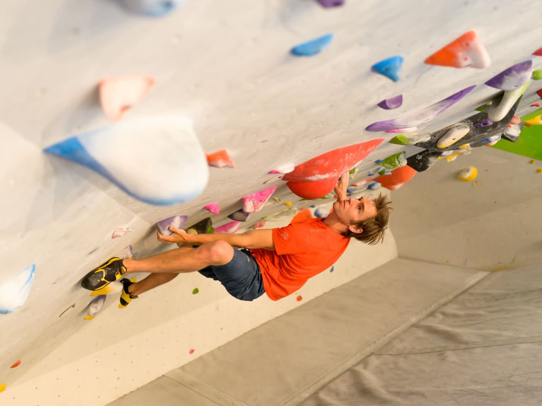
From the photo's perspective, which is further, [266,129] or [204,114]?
[266,129]

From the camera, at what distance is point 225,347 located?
108 inches

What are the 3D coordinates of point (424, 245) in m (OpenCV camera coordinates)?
(1.34, 0.37, 4.08)

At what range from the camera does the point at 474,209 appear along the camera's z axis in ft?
12.4

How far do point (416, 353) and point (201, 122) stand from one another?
2.10 metres

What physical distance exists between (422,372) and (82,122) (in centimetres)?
197

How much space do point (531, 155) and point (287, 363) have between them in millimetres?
2328

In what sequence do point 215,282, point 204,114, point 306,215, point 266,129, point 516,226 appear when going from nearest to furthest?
point 204,114
point 266,129
point 306,215
point 215,282
point 516,226

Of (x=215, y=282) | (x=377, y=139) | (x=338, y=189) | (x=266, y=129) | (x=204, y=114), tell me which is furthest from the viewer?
(x=215, y=282)

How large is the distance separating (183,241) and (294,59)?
3.01 feet

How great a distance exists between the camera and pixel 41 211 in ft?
2.15

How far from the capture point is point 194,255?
1490mm

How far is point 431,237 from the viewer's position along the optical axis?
404 cm

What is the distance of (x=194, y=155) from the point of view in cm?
64

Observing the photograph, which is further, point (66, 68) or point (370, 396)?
point (370, 396)

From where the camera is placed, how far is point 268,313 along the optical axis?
308 centimetres

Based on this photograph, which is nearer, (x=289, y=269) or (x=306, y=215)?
(x=289, y=269)

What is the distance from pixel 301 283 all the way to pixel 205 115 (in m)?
1.38

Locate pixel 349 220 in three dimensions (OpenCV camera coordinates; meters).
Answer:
(0.30, 0.07, 1.77)

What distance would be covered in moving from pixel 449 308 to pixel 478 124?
1.68 meters

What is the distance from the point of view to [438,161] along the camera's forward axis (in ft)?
12.5

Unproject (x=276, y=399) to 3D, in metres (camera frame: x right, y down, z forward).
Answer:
(0.02, 0.96, 2.26)

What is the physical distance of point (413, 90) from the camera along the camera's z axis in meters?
0.96
